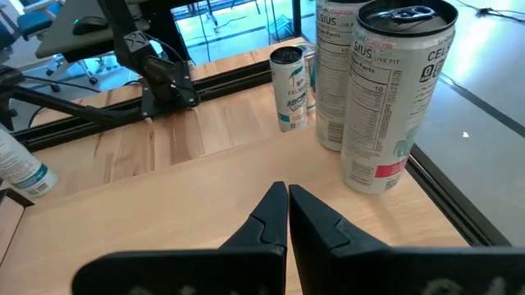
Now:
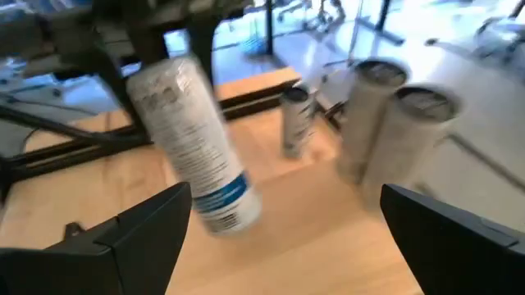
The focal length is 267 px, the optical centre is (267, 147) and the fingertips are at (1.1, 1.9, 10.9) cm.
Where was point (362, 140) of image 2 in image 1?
[336, 91]
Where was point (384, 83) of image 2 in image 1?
[353, 0]
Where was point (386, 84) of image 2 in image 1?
[356, 2]
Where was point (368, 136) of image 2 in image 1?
[343, 83]
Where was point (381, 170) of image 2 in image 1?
[353, 125]
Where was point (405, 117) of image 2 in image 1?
[373, 35]
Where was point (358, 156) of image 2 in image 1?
[336, 113]
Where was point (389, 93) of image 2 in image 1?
[355, 11]
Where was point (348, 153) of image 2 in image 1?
[324, 111]
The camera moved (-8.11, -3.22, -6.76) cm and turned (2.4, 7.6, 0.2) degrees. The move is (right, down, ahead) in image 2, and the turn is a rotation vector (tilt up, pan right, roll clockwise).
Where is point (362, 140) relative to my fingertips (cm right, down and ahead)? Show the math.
In image 1: (336, 91)
Lens distortion: small
With the camera's turn undone = (336, 91) rotated by (-2.4, -7.6, -0.2) degrees = (299, 104)
Parallax in x = 299 − 362 = -63 px
Pixels from centre = 299 − 267 = 32 px
Depth = (focal length × move right − pixels from centre × move ahead) / parallax = (267 × (-8.11) − 32 × (-6.76)) / (-63) = (-2165.37 − (-216.32)) / (-63) = -1949.05 / (-63) = 30.9 cm
Right of the camera = (x − centre x) × depth / focal length = (362 − 267) × 30.9 / 267 = 11.0 cm
Down from the camera = (y − centre y) × depth / focal length = (140 − 147) × 30.9 / 267 = -0.8 cm
From the fingertips = (right, down, depth) − fingertips = (11.0, -0.8, 30.9) − (1.1, 1.9, 10.9) = (9.9, -2.7, 20.0) cm
Between the fingers? no
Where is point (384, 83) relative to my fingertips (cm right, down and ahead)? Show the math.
In image 1: (353, 0)
Lens distortion: small
With the camera's turn undone = (353, 0) rotated by (-2.4, -7.6, -0.2) degrees = (313, 18)
Parallax in x = 313 − 384 = -71 px
Pixels from centre = 313 − 267 = 46 px
Depth = (focal length × move right − pixels from centre × move ahead) / parallax = (267 × (-8.11) − 46 × (-6.76)) / (-71) = (-2165.37 − (-310.96)) / (-71) = -1854.41 / (-71) = 26.1 cm
Right of the camera = (x − centre x) × depth / focal length = (384 − 267) × 26.1 / 267 = 11.4 cm
Down from the camera = (y − centre y) × depth / focal length = (83 − 147) × 26.1 / 267 = -6.3 cm
From the fingertips = (right, down, depth) − fingertips = (11.4, -6.3, 26.1) − (1.1, 1.9, 10.9) = (10.3, -8.2, 15.2) cm
Between the fingers? no
